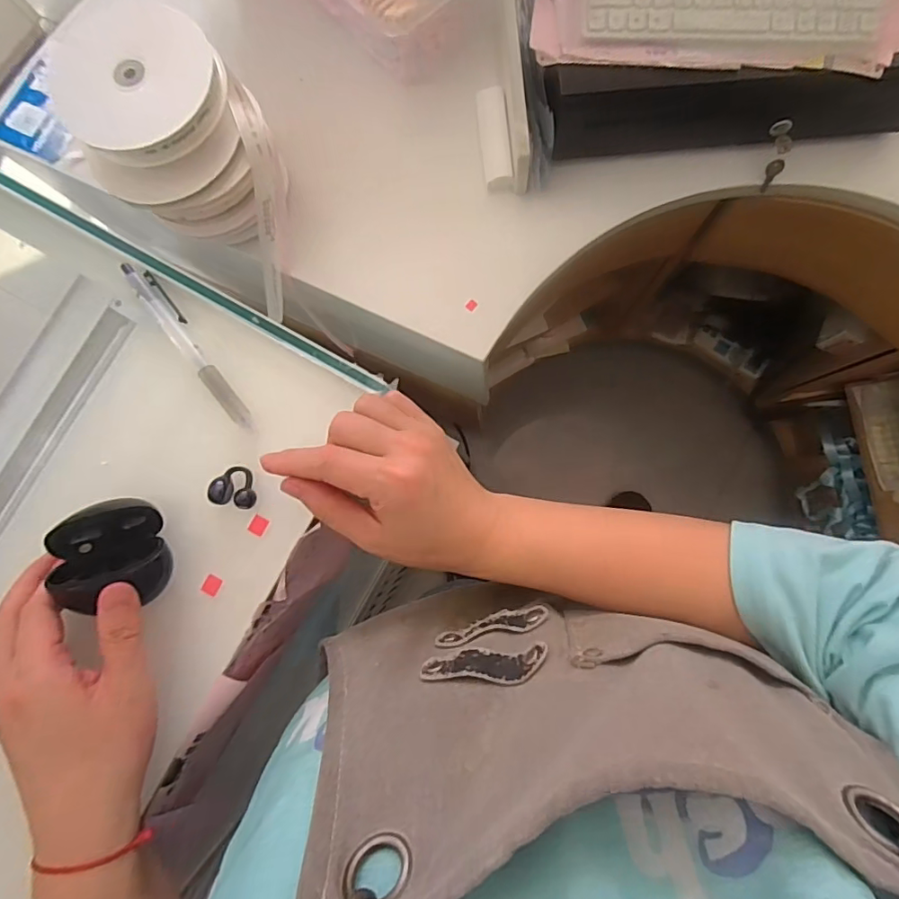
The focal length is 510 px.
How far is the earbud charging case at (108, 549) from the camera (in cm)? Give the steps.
Edge pixels: (46, 551), (171, 551)
Real size across the view ≈ 7.3 cm
Size in the image = 171 − 46 = 125 px
Distance = focal length × real size / size in the image = 510 × 7.3 / 125 = 29.8 cm
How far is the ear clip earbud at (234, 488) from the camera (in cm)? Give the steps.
Edge pixels: (206, 494), (256, 494)
Real size across the view ≈ 3.1 cm
Size in the image = 256 − 206 = 50 px
Distance = focal length × real size / size in the image = 510 × 3.1 / 50 = 31.6 cm
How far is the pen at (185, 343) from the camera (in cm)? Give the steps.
Edge pixels: (127, 263), (250, 429)
Real size across the view ≈ 13.3 cm
Size in the image = √((250 − 127)² + (429 − 263)²) = 207 px
Distance = focal length × real size / size in the image = 510 × 13.3 / 207 = 32.8 cm
